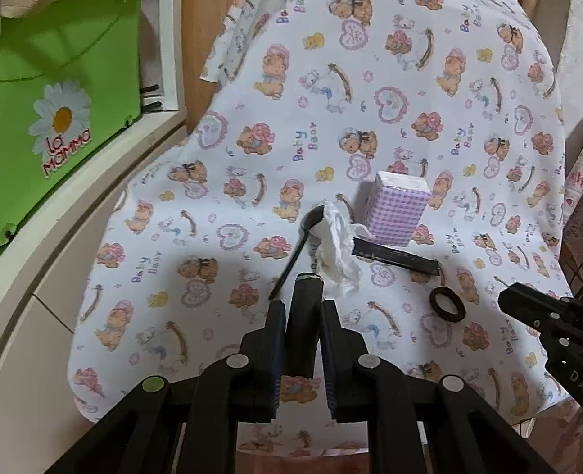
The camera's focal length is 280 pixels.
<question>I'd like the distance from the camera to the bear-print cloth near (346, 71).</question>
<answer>The bear-print cloth near (346, 71) has a depth from the camera of 20.6 cm.</answer>
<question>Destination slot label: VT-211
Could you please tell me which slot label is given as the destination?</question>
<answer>The destination slot label is VT-211.</answer>
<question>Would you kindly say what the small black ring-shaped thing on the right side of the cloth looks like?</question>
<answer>It looks like a black loop, possibly a hair tie.</answer>
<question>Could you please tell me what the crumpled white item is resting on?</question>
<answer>It is resting on the cloth with the teddy bear print.</answer>
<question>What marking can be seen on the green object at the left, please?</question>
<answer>A white daisy with a yellow centre</answer>
